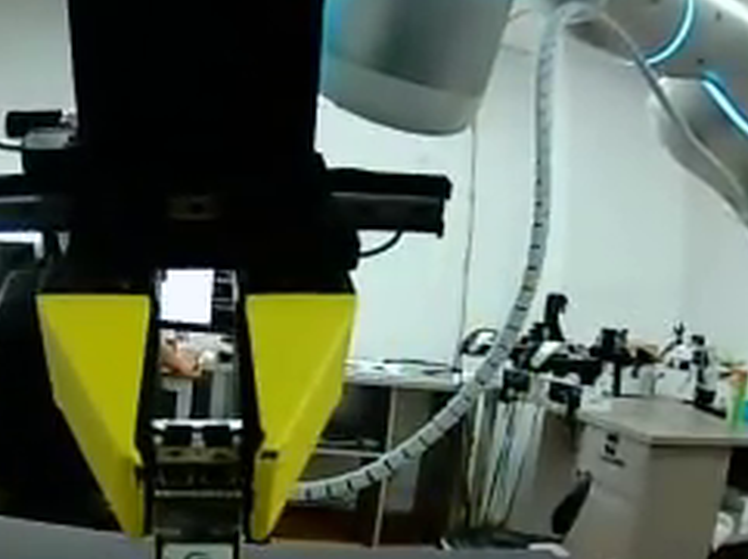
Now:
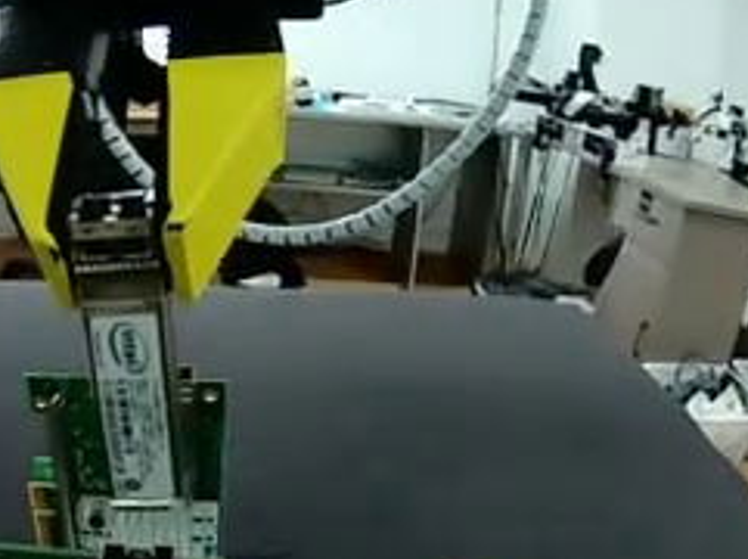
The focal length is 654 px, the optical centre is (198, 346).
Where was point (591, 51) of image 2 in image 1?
[556, 300]
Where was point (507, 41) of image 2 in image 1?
[488, 295]
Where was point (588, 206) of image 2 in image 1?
[553, 456]
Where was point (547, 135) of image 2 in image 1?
[514, 388]
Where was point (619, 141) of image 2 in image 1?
[584, 386]
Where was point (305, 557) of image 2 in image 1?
out of view
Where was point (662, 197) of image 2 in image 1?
[627, 436]
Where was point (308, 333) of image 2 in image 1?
out of view
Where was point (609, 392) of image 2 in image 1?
out of view
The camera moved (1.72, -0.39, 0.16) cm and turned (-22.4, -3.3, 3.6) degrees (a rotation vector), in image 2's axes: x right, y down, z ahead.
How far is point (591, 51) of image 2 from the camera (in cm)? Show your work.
In image 1: (556, 300)
Lens distortion: too large to triangulate
Estimated depth ~ 177.5 cm
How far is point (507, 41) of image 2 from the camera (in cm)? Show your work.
In image 1: (488, 295)
Lens distortion: too large to triangulate
Estimated depth ~ 253.7 cm
